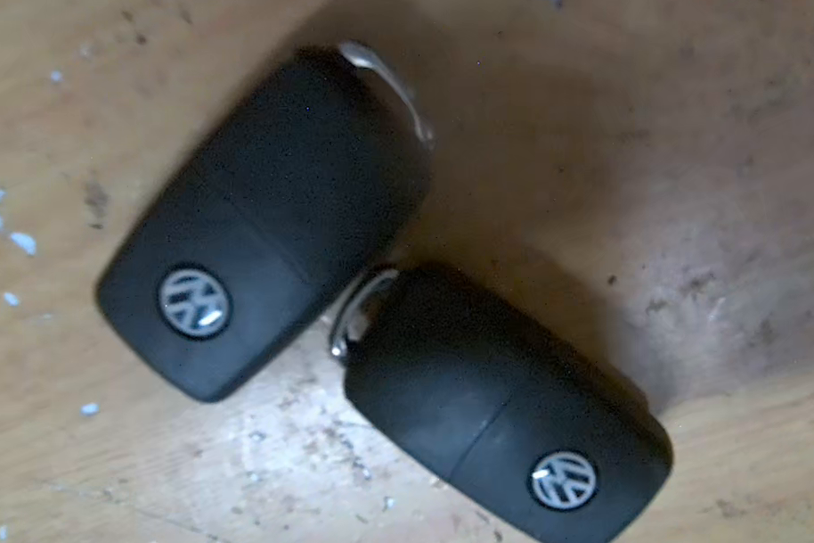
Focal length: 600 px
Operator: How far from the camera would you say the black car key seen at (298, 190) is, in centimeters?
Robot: 9.9 centimetres
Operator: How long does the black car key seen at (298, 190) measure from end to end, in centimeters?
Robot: 6.6 centimetres
